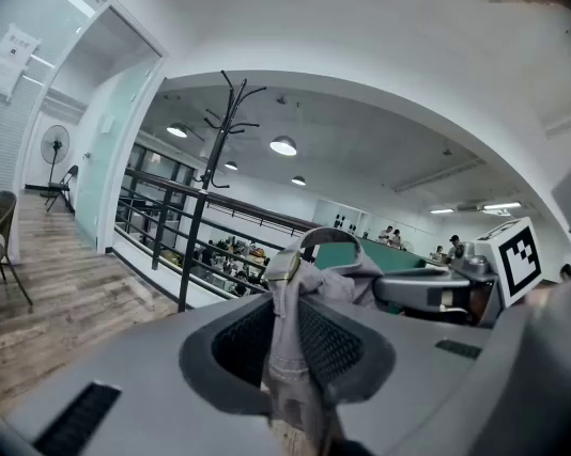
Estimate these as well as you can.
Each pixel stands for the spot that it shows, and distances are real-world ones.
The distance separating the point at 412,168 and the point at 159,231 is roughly 5.97 metres.
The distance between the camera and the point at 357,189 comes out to 6.21 metres.
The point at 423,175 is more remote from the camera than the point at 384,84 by 3.21 metres.
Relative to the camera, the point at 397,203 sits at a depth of 6.06 metres.
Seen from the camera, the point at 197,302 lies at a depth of 1.12 metres.
